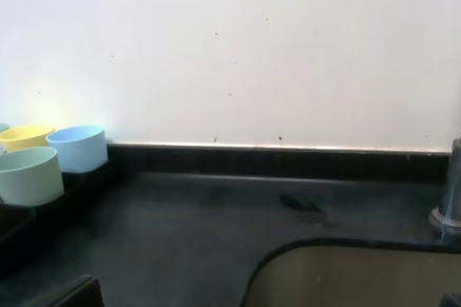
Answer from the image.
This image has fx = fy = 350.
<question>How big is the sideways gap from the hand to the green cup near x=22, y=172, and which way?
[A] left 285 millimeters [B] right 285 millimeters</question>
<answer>[A] left 285 millimeters</answer>
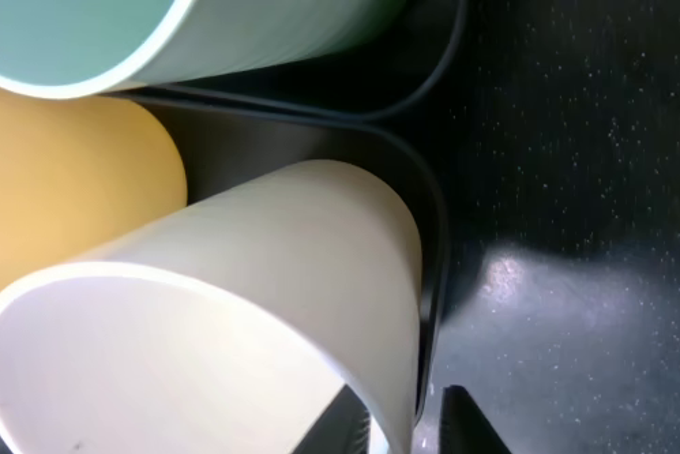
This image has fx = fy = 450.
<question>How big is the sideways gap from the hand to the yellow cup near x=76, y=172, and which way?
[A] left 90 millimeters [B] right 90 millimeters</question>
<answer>[A] left 90 millimeters</answer>
